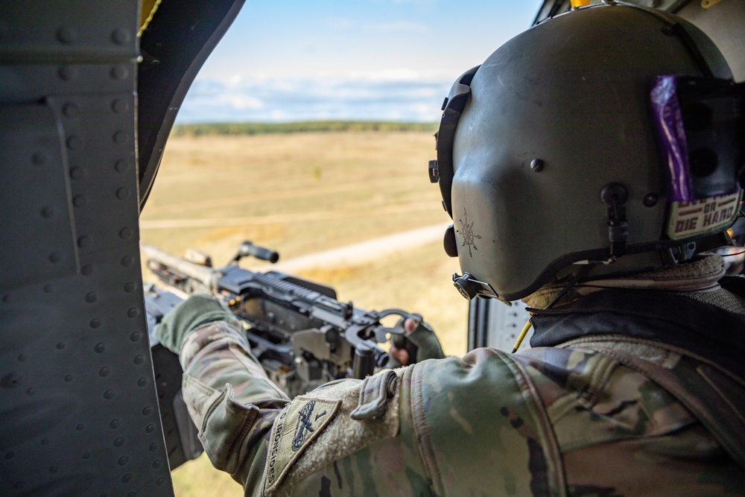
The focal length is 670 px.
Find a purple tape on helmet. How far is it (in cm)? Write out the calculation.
Location: (672, 137)
Opposite edges: (661, 76), (682, 201)
Size in the image = sqrt((682 - 661)^2 + (201 - 76)^2) = 127 px
Real size ≈ 10.9 cm
Distance from the camera = focal length * real size / size in the image = 670 * 10.9 / 127 = 57.5 cm
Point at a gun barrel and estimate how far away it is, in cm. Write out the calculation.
Location: (182, 266)
Opposite edges: (140, 247), (217, 282)
Size in the image = sqrt((217 - 140)^2 + (282 - 247)^2) = 85 px
Real size ≈ 19.9 cm
Distance from the camera = focal length * real size / size in the image = 670 * 19.9 / 85 = 156.9 cm
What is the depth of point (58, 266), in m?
0.511
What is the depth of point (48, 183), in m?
0.490
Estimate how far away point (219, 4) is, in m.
0.637
